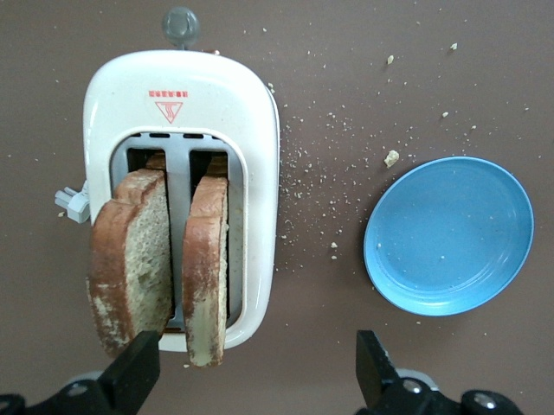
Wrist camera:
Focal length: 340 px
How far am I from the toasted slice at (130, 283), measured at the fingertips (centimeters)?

Measured at the fingertips, my distance to the toasted slice at (130, 283) is 7.4 cm.

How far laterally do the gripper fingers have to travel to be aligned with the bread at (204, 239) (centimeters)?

The sideways correction needed to align the end effector with the bread at (204, 239) is 2.7 cm to the left.

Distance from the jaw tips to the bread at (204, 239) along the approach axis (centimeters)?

The axial distance from the jaws to the bread at (204, 239) is 0.8 cm.

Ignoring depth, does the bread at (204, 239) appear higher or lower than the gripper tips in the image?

The bread at (204, 239) is higher in the image.

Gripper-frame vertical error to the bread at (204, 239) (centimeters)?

For the arm to point straight at the bread at (204, 239), its up/down shift in the gripper's frame is 4.7 cm up.

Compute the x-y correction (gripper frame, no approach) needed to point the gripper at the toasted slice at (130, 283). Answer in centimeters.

To center the toasted slice at (130, 283) on the tool axis, the gripper moves 6.9 cm to the left and 2.3 cm up.

